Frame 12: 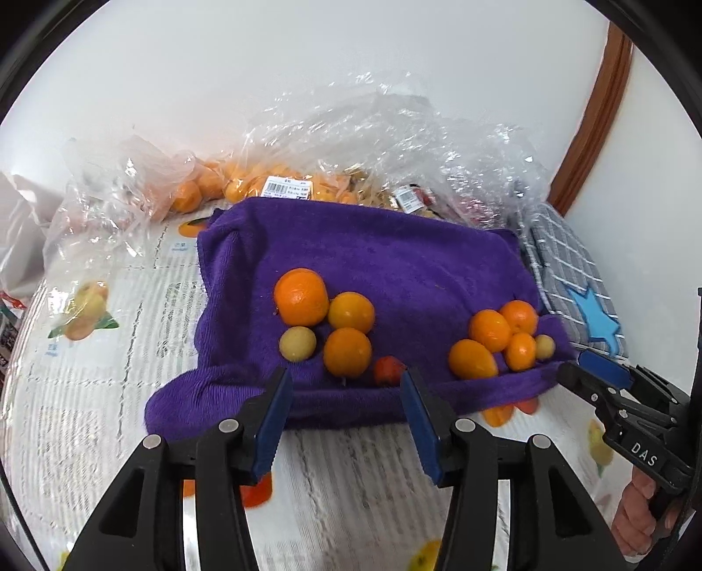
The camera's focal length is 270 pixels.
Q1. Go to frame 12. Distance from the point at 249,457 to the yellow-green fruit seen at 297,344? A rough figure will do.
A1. ~10 cm

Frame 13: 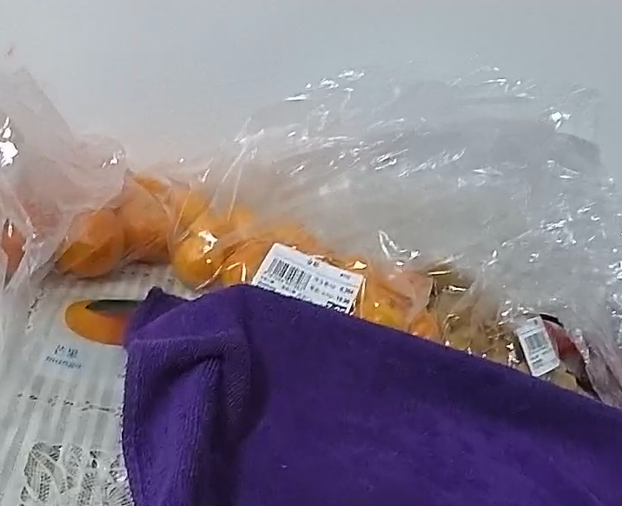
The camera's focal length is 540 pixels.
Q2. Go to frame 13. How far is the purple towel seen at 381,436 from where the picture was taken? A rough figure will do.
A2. ~24 cm

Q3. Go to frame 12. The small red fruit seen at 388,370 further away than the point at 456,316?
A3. no

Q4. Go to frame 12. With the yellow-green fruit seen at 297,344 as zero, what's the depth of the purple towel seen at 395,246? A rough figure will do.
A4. ~13 cm

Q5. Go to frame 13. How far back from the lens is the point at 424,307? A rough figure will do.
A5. ~32 cm

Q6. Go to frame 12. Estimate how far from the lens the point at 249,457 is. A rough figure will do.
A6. ~7 cm

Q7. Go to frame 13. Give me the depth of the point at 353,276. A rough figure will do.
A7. ~31 cm

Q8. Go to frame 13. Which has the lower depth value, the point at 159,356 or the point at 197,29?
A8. the point at 159,356

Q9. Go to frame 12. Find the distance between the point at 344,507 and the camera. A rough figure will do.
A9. ~13 cm

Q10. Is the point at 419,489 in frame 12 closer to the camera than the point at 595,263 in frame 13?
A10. yes

